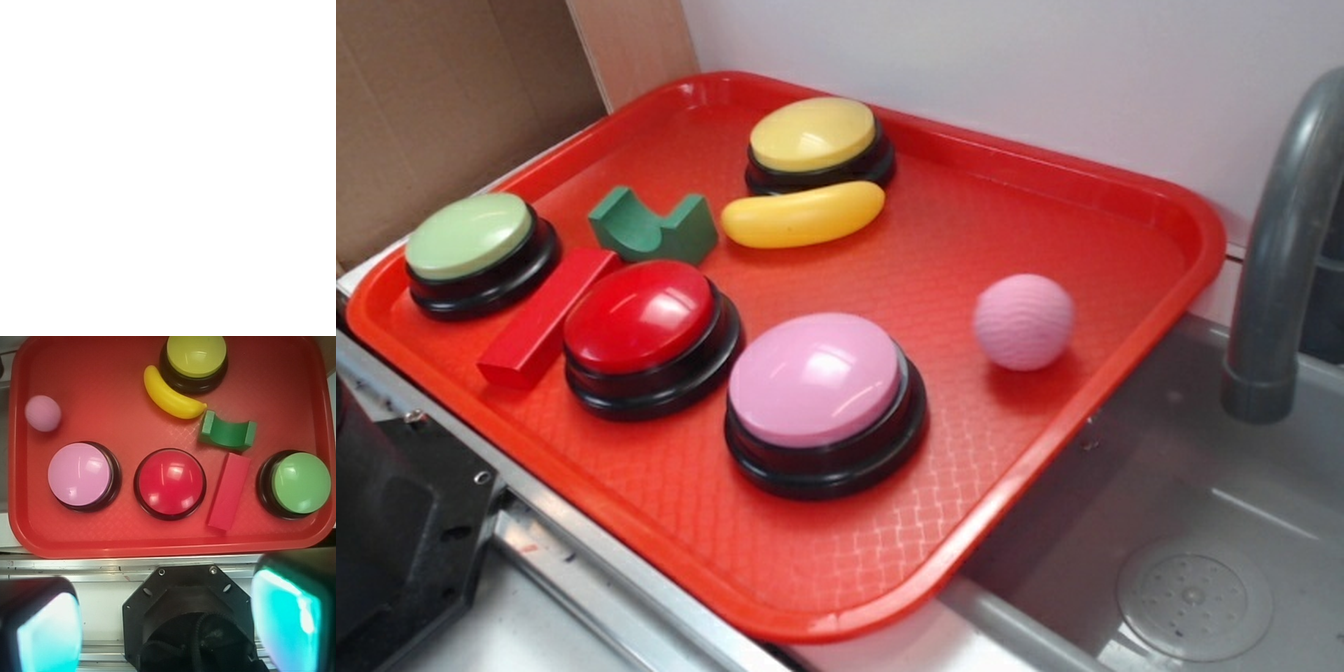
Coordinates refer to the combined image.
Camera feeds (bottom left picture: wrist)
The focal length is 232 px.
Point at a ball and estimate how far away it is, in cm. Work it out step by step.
Position in the image: (44, 414)
Edges: (29, 399), (57, 427)
Size in the image = √((57 − 29)² + (427 − 399)²) = 40 px
Actual size ≈ 4.4 cm
Distance = focal length × actual size ÷ size in the image = 232 × 4.4 ÷ 40 = 25.5 cm
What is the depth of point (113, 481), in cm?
27.1
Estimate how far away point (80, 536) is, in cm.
29.2
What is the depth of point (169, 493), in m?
0.267
